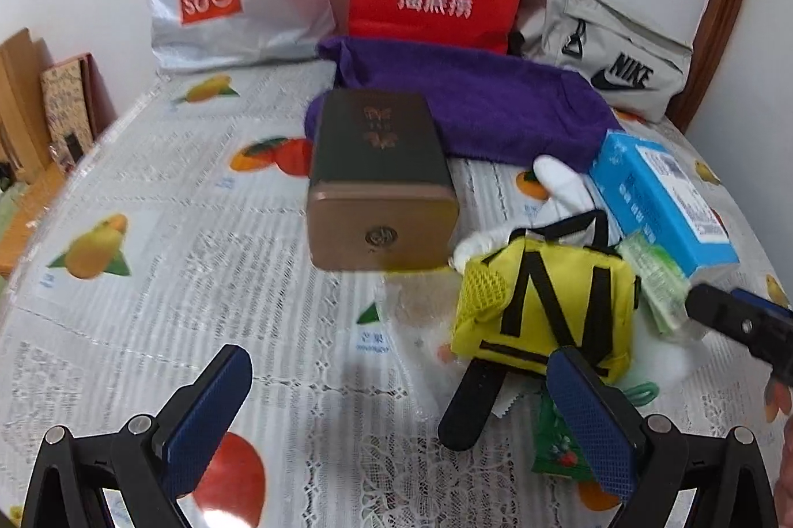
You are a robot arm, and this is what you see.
Edge to edge, the hard box spans 3 in.
The table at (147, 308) appears at a camera distance of 7 in.
Judging by eye, the hard box is 7 in from the camera.
Taking depth into account, the hard box at (381, 181) and the table are 6 in apart.
